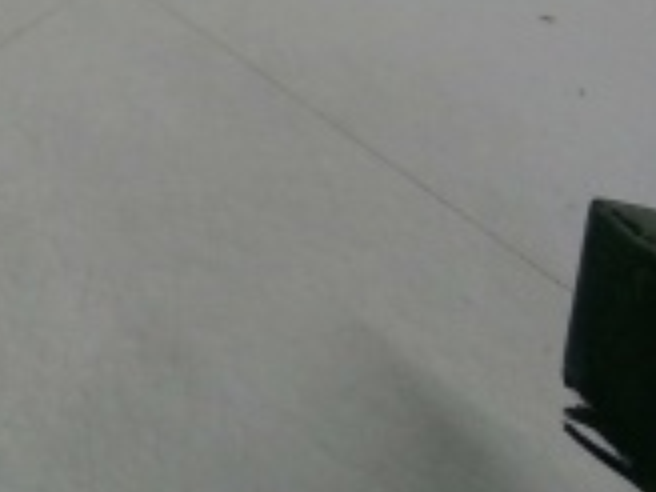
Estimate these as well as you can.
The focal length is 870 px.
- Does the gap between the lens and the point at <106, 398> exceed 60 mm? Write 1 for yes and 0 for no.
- 1
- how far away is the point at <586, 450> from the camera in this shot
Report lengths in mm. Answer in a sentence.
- Relative to the camera, the point at <586, 450> sits at a depth of 137 mm.
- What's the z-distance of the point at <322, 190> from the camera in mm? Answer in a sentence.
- The point at <322, 190> is at a depth of 152 mm.
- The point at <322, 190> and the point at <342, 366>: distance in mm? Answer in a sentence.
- In the real scene, the point at <322, 190> and the point at <342, 366> are separated by 32 mm, point to point.
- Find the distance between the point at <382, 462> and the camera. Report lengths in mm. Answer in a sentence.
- Looking through the camera, the point at <382, 462> is about 130 mm away.
